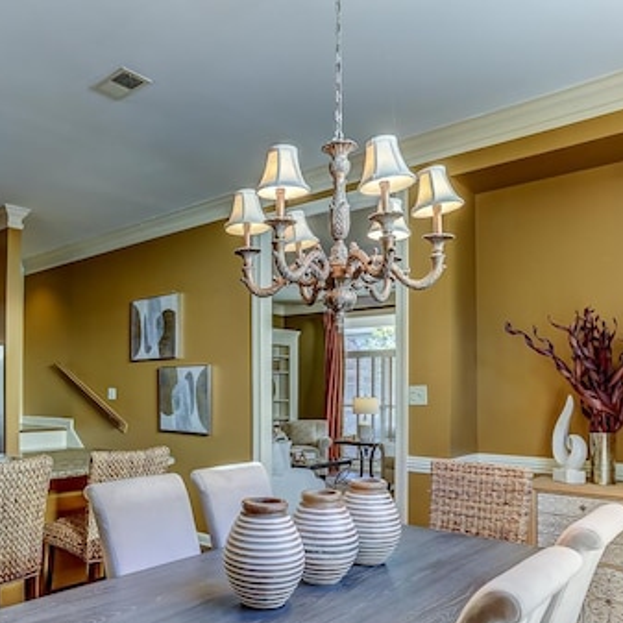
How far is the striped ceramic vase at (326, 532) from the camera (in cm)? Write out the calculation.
Endpoints: (321, 490), (333, 584)
Real size ≈ 26.9 cm
Size in the image = √((333 − 321)² + (584 − 490)²) = 95 px
Focal length ≈ 600 px
Distance from the camera = focal length × real size / size in the image = 600 × 26.9 / 95 = 169.9 cm
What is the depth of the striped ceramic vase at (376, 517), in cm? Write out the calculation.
Endpoints: (365, 478), (381, 565)
Real size ≈ 27.4 cm
Size in the image = √((381 − 365)² + (565 − 478)²) = 88 px
Distance from the camera = focal length × real size / size in the image = 600 × 27.4 / 88 = 186.8 cm
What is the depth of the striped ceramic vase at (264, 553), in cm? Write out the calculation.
Endpoints: (264, 497), (264, 610)
Real size ≈ 28.4 cm
Size in the image = 610 − 497 = 113 px
Distance from the camera = focal length × real size / size in the image = 600 × 28.4 / 113 = 150.8 cm
